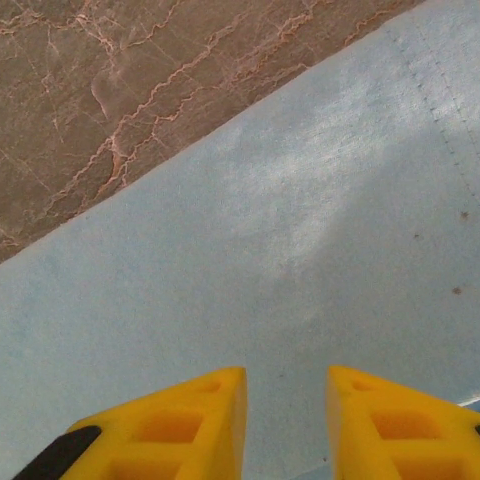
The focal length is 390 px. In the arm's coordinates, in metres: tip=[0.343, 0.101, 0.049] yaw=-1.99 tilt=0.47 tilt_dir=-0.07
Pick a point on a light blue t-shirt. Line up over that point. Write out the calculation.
Light blue t-shirt: at (291, 251)
Spot straight below the gripper: (304, 344)
Error right in the picture ≈ -0.004 m
Error up in the picture ≈ 0.030 m
Picture right, in the arm's axes = (cos(yaw), sin(yaw)) = (cos(-1.99), sin(-1.99)) = (-0.407, -0.913)
Picture up, in the arm's axes = (-sin(yaw), cos(yaw)) = (0.913, -0.407)
Move = error right · picture right + error up · picture up = -0.004 · (-0.407, -0.913) + 0.030 · (0.913, -0.407) = (0.029, -0.009) m
Target = tip + move = (0.343, 0.101) + (0.029, -0.009) = (0.372, 0.092) m
Distance to move = √(0.029² + (-0.009)²) = 0.030 m
Lined up already (within 0.02 m)? 0.030 ≥ 0.02, so no
